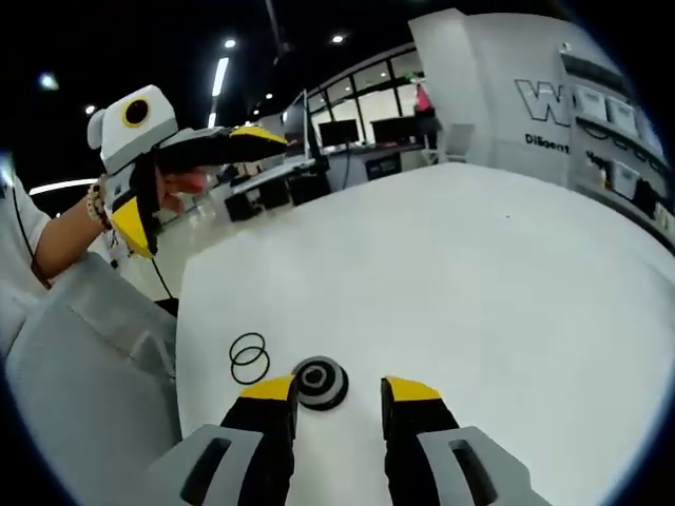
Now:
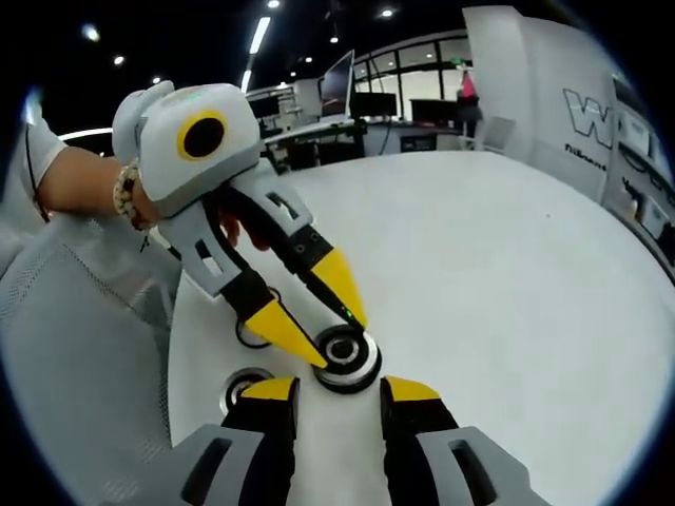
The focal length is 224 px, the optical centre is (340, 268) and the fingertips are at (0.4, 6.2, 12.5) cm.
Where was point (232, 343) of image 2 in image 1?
[229, 382]
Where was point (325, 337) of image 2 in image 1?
[302, 366]
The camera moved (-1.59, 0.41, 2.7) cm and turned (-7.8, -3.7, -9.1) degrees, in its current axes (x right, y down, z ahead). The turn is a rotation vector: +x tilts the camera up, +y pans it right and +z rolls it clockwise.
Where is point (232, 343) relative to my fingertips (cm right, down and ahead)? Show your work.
In image 1: (229, 382)
Lens distortion: too large to triangulate
Depth by eye ≈ 15.8 cm
Right of the camera ≈ -8.7 cm
Down from the camera ≈ 6.0 cm
From the fingertips = (right, down, depth) − fingertips = (-8.7, 6.0, 15.8) − (0.4, 6.2, 12.5) = (-9.1, -0.2, 3.3) cm
If I closed now, would that point be between the fingertips? no
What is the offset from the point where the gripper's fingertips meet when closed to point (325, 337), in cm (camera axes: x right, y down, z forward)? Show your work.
In image 1: (302, 366)
Lens distortion: too large to triangulate
Depth by eye ≈ 13.4 cm
Right of the camera ≈ -0.9 cm
Down from the camera ≈ 4.3 cm
From the fingertips = (right, down, depth) − fingertips = (-0.9, 4.3, 13.4) − (0.4, 6.2, 12.5) = (-1.3, -1.9, 0.9) cm
If I closed now, would that point be between the fingertips? no
